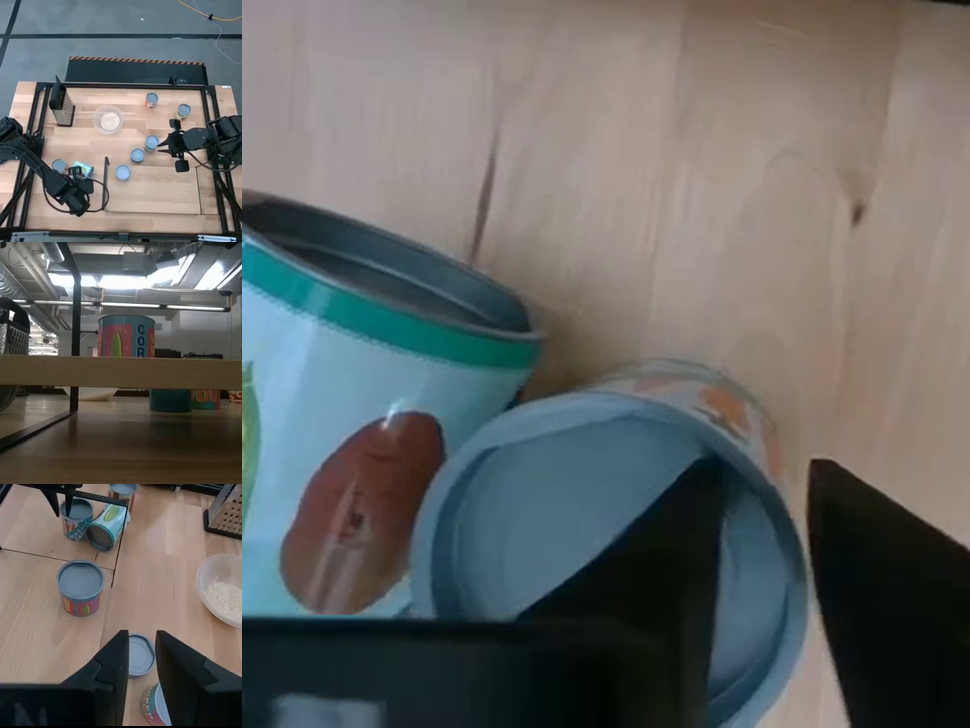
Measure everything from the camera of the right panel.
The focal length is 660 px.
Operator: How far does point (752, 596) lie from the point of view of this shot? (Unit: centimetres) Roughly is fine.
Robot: 11 cm
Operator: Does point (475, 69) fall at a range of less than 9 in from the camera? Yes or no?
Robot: Yes
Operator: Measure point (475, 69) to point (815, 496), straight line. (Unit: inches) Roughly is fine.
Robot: 5 in
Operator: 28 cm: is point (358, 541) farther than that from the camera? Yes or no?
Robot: No
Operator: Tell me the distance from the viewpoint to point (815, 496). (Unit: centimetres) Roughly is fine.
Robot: 9 cm
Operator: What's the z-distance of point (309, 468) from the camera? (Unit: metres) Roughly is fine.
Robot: 0.11 m
